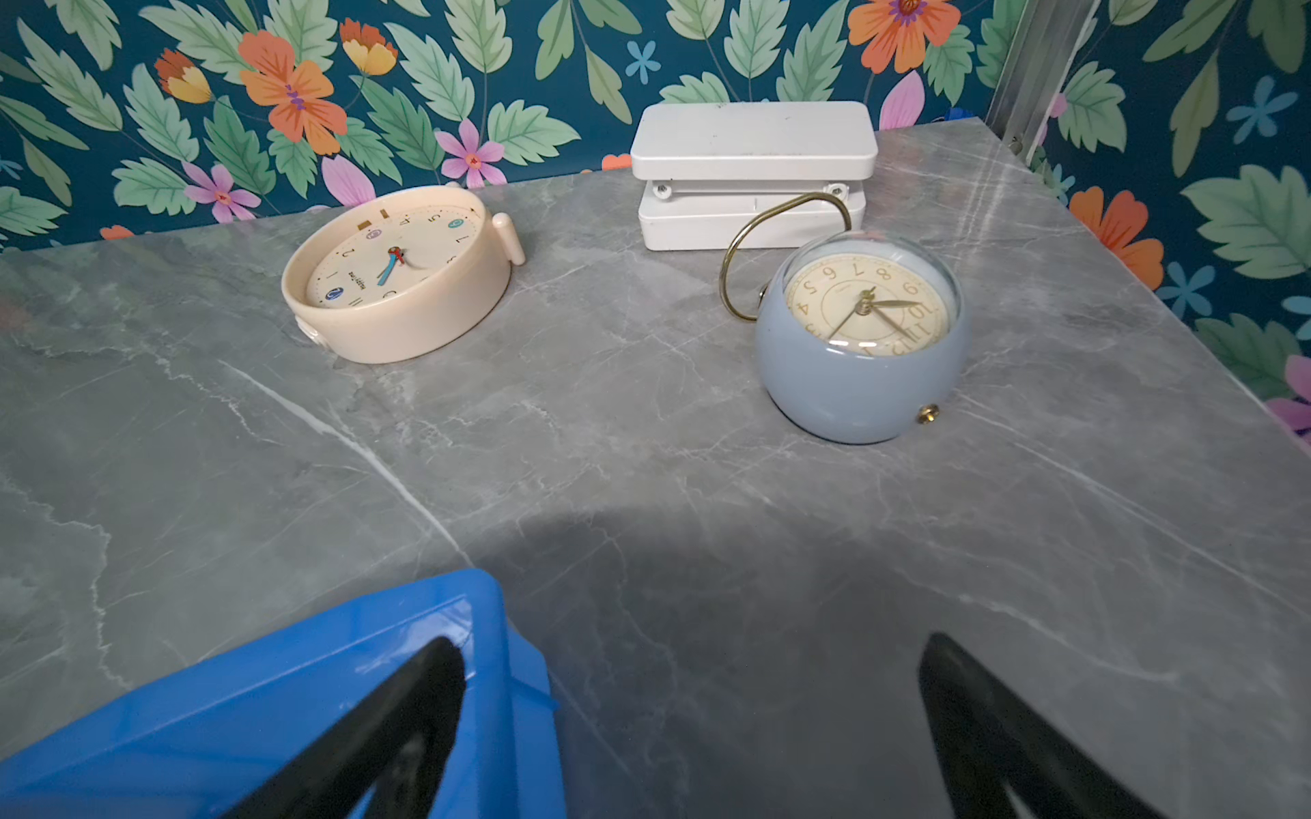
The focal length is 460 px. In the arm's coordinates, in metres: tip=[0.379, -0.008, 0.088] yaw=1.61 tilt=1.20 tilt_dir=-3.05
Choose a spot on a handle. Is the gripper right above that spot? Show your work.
Handle: at (816, 194)
Where the gripper would land: (709, 721)
Error right in the image ≈ 0.064 m
Error up in the image ≈ 0.188 m
Image right, in the arm's axes = (cos(yaw), sin(yaw)) = (cos(1.61), sin(1.61)) = (-0.039, 0.999)
Image up, in the arm's axes = (-sin(yaw), cos(yaw)) = (-0.999, -0.039)
Move = error right × image right + error up × image up = 0.064 × (-0.039, 0.999) + 0.188 × (-0.999, -0.039) = (-0.190, 0.057) m
Goal = tip + move = (0.379, -0.008) + (-0.190, 0.057) = (0.189, 0.049) m
Distance to move = √((-0.190)² + 0.057²) = 0.198 m
Lined up (within 0.02 m)? 0.198 ≥ 0.02, so no
